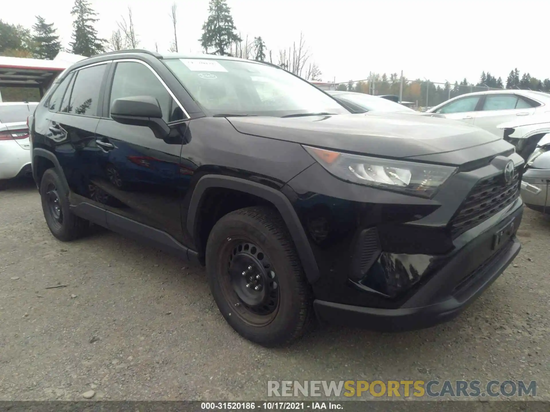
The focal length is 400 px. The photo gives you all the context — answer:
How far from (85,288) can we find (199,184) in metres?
1.55

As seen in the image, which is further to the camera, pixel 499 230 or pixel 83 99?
pixel 83 99

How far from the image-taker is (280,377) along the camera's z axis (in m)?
2.10

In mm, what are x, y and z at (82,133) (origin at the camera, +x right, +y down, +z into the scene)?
(-1602, -607, 3330)

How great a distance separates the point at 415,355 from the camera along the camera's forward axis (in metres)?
2.25

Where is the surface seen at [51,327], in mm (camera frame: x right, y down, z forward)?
(-1456, 795, 2607)

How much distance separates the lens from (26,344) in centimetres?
243

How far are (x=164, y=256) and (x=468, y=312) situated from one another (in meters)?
2.57

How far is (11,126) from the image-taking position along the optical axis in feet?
21.5

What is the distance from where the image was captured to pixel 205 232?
2516mm

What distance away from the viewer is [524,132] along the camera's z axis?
611 cm

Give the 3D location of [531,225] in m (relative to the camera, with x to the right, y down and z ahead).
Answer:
(2.75, 0.21, 4.29)

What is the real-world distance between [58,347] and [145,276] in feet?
3.30

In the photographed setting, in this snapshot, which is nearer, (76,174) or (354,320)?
(354,320)

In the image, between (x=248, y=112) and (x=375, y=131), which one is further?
(x=248, y=112)

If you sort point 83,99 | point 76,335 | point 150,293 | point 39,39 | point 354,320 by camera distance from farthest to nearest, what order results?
point 39,39
point 83,99
point 150,293
point 76,335
point 354,320

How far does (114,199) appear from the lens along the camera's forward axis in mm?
3102

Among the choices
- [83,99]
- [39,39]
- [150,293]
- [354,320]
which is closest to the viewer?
[354,320]

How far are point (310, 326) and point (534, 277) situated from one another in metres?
2.03

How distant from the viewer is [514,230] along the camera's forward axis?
7.83ft

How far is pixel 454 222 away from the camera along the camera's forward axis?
175 centimetres

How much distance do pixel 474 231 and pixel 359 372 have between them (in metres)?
0.94

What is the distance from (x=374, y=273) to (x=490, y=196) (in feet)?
2.52
